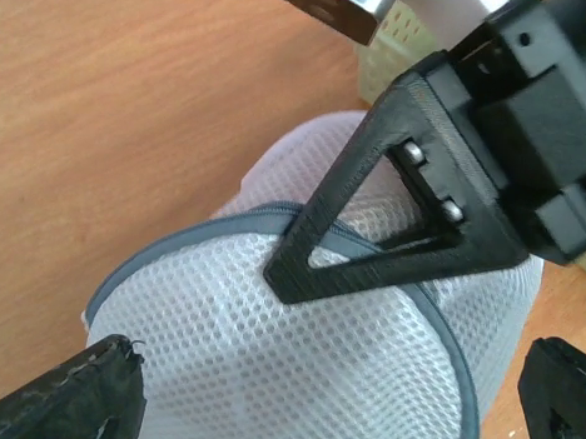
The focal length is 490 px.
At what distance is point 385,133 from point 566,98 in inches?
1.93

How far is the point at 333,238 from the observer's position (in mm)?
157

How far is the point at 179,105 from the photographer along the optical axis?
1.280 ft

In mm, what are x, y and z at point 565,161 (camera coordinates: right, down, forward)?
(68, -14, 117)

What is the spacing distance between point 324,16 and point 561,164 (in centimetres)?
9.1

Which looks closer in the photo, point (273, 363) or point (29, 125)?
point (273, 363)

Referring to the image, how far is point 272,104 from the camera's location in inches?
15.24

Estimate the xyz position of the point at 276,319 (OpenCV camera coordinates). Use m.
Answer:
(-0.005, 0.033, 0.164)

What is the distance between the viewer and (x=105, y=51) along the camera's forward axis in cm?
41.9

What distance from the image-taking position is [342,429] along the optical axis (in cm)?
16.7

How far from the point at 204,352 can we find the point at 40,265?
0.702 ft

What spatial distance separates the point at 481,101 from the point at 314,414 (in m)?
0.113

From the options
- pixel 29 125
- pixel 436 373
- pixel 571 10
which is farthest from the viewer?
pixel 29 125

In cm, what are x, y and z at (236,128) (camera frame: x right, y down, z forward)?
(-4.3, -7.0, 37.8)

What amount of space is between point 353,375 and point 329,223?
0.169 ft

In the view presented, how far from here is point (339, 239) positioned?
6.17 inches

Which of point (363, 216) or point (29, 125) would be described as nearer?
point (363, 216)

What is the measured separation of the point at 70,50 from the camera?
420mm

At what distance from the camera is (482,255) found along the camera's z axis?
14.1cm

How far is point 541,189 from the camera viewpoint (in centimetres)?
12.5

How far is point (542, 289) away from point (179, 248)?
246 millimetres

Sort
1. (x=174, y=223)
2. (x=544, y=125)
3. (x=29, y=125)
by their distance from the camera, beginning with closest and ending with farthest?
1. (x=544, y=125)
2. (x=174, y=223)
3. (x=29, y=125)
